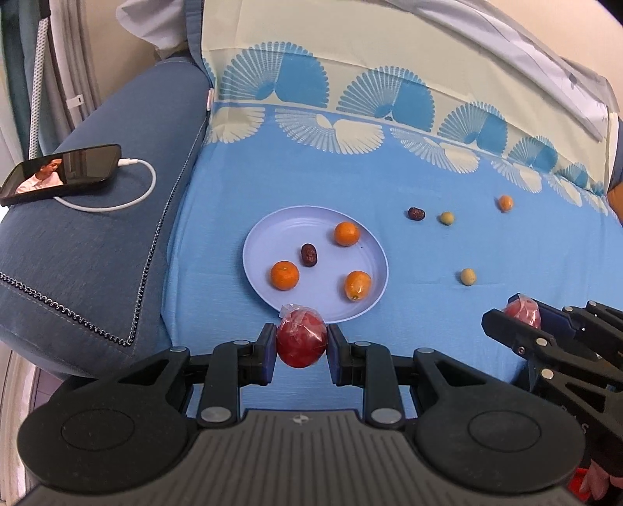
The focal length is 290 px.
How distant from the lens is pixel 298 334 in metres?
0.131

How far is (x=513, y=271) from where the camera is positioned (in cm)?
45.2

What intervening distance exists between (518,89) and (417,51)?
37.1 centimetres

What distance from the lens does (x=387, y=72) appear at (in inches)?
23.26

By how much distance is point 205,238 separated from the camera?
0.408 meters

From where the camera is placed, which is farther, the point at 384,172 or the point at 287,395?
the point at 384,172

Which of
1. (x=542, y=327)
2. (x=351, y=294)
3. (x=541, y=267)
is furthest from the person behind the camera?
(x=541, y=267)

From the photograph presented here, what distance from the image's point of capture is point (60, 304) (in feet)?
0.587

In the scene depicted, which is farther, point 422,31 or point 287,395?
point 422,31

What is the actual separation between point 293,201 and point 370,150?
0.880 ft

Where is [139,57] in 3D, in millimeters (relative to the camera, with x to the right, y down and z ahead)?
(-528, -652, 647)

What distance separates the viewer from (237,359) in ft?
0.299

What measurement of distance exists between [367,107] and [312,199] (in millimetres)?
357

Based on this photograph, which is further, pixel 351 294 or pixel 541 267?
pixel 541 267

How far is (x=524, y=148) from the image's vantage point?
71.5 centimetres

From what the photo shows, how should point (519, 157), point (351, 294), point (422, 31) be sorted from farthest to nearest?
point (519, 157), point (422, 31), point (351, 294)

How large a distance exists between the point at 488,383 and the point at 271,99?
71.0 cm

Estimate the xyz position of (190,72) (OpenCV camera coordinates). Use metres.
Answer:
(-0.254, -0.422, 0.514)

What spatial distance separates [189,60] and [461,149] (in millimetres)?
773

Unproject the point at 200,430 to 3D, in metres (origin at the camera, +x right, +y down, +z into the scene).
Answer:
(-0.023, 0.039, 0.055)

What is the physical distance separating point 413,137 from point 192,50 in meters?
0.606

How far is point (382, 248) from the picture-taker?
17.72 inches

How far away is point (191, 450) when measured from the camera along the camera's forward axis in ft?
0.152
